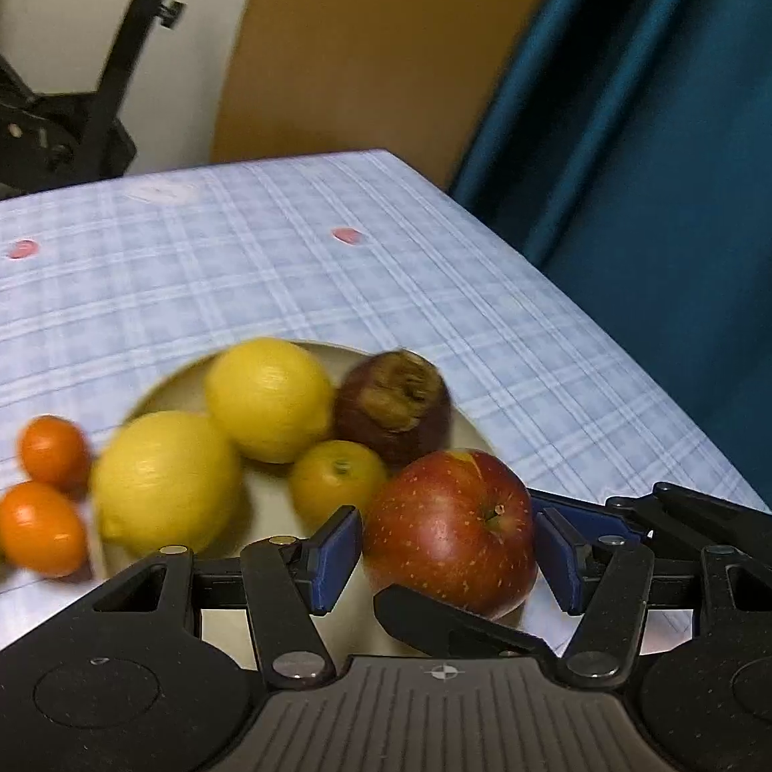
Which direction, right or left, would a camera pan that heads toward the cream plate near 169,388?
left
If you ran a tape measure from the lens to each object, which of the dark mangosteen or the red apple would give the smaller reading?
the red apple
